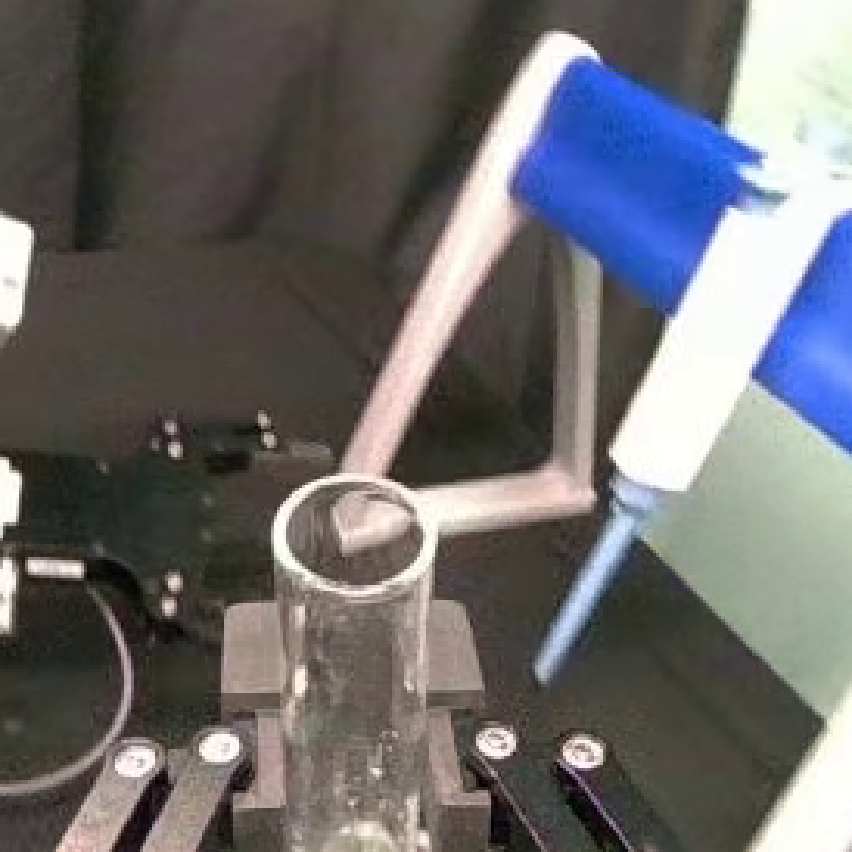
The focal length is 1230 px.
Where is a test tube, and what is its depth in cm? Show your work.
Location: (356, 607)
Opposite edges: (284, 682), (424, 682)
Apparent size = 424 - 284 = 140 px
True size ≈ 1.8 cm
Depth = focal length × true size / apparent size = 1230 × 1.8 / 140 = 15.8 cm
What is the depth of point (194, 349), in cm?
80.4
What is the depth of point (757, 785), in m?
0.54
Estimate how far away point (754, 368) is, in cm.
43.4
